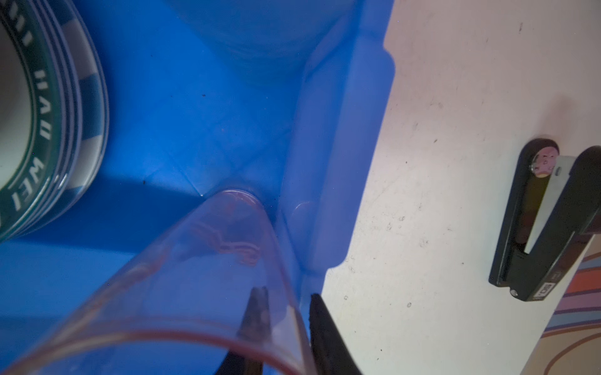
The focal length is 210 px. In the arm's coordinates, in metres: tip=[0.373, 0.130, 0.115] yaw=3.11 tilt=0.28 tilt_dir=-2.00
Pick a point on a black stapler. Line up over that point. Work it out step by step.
Black stapler: at (535, 262)
Where the gripper would land: (285, 306)
Offset right in the picture: about 0.252 m
Offset up in the picture: about -0.041 m (measured in the arm's xy plane; from this camera angle, the point appears above the landing spot)
Picture right, in the arm's axes = (cos(yaw), sin(yaw)) = (cos(3.11), sin(3.11)) = (-1.000, 0.032)
Picture up, in the arm's axes = (-sin(yaw), cos(yaw)) = (-0.032, -1.000)
Move = offset right * picture right + offset up * picture up = 0.252 * (-1.000, 0.032) + (-0.041) * (-0.032, -1.000) = (-0.251, 0.049) m
New position = tip + move = (0.373, 0.130) + (-0.251, 0.049) = (0.122, 0.179) m
Length of the move = sqrt((-0.251)^2 + 0.049^2) = 0.256 m
Lined up before the move (within 0.02 m)? 0.256 >= 0.02, so no
